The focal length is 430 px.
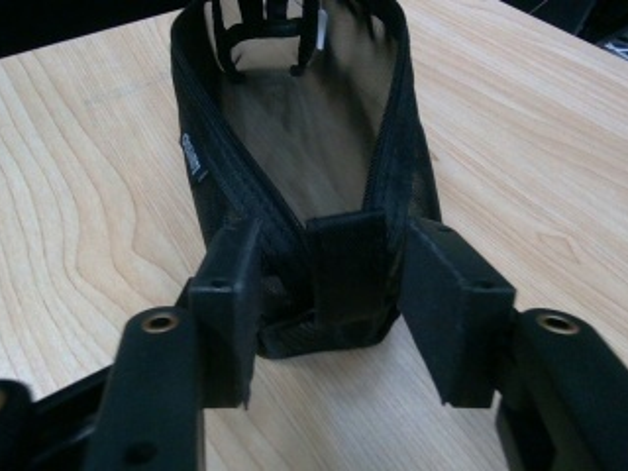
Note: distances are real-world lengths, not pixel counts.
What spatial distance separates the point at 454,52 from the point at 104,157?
25.1cm

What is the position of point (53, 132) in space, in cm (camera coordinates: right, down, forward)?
(-14.9, -5.9, 23.5)

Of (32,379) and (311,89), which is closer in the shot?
(32,379)

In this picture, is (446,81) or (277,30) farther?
(446,81)

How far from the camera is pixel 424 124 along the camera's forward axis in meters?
0.259

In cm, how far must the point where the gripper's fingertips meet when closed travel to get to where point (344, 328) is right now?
3.8

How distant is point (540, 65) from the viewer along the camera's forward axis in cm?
31.0

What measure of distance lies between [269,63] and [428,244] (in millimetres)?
222

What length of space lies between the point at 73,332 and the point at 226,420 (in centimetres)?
7.1

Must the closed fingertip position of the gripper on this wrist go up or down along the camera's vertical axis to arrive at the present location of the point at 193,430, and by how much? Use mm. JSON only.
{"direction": "down", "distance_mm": 17}

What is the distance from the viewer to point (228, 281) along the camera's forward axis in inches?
2.88

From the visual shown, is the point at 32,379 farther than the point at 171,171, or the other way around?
the point at 171,171

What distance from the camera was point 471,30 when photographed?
13.25 inches

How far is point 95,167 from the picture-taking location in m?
0.219

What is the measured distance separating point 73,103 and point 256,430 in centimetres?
22.2

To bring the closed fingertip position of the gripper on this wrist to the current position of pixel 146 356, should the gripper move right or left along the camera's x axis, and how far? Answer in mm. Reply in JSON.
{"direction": "left", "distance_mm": 27}

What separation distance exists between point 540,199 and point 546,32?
19.1 centimetres

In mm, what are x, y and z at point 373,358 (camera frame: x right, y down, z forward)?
(23, 47, 166)

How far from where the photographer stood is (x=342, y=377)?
161 millimetres

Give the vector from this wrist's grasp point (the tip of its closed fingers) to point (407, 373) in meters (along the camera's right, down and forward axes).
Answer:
(0.033, 0.046, 0.051)

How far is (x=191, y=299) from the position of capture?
0.071 meters

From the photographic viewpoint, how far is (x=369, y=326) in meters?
0.151

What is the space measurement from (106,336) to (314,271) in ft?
0.375

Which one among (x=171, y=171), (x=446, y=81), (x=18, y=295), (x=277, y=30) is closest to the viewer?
(x=18, y=295)

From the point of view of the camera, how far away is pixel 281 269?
0.098 m

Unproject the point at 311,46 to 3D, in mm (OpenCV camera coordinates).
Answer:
(-2, -116, 261)

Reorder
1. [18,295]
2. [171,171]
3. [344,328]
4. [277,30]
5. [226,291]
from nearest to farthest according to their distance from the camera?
[226,291]
[344,328]
[18,295]
[171,171]
[277,30]
